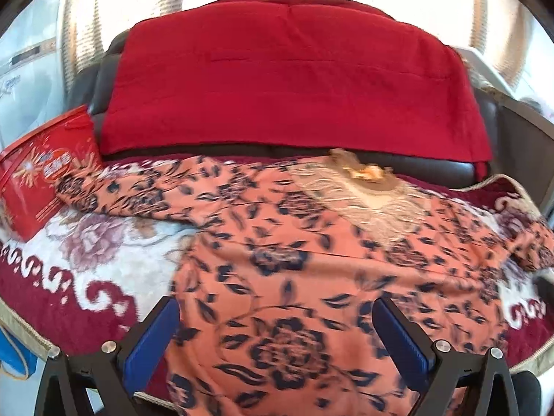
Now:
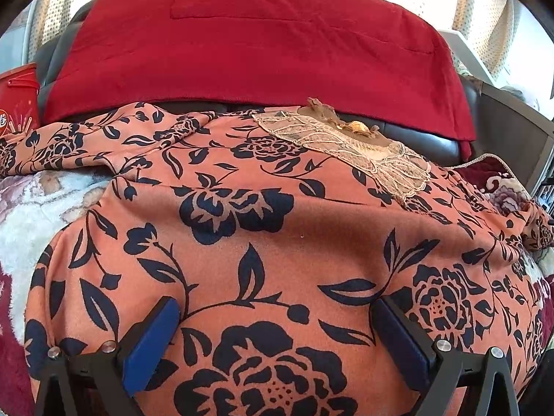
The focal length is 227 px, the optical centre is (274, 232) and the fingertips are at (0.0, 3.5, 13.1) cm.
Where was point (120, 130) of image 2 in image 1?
[191, 188]
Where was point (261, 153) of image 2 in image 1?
[294, 210]
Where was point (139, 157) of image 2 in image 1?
[214, 216]
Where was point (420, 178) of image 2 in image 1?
[411, 221]
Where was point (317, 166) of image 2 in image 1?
[330, 224]
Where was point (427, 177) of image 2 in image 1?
[420, 218]
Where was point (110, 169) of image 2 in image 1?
[192, 223]
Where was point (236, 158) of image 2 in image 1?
[278, 214]
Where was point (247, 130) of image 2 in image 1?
[284, 184]
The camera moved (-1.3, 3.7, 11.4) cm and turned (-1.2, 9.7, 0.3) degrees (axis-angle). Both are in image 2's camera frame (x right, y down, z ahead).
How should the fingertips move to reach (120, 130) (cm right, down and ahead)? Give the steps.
Same point in image 1: (191, 188)
Lens distortion: too large to triangulate
Depth ≈ 18.5 cm
Right of the camera ≈ -16.8 cm
Down from the camera ≈ -11.0 cm
From the fingertips = (right, down, depth) - fingertips = (-16.8, -11.0, 18.5) - (0.0, 3.5, 13.1) = (-16.8, -14.5, 5.4) cm
Is that point where the fingertips would close? no
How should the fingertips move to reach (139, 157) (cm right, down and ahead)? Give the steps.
Same point in image 1: (214, 216)
Lens distortion: too large to triangulate
Depth ≈ 16.4 cm
Right of the camera ≈ -11.7 cm
Down from the camera ≈ -6.5 cm
From the fingertips = (right, down, depth) - fingertips = (-11.7, -6.5, 16.4) - (0.0, 3.5, 13.1) = (-11.7, -10.0, 3.3) cm
Is that point where the fingertips would close? no
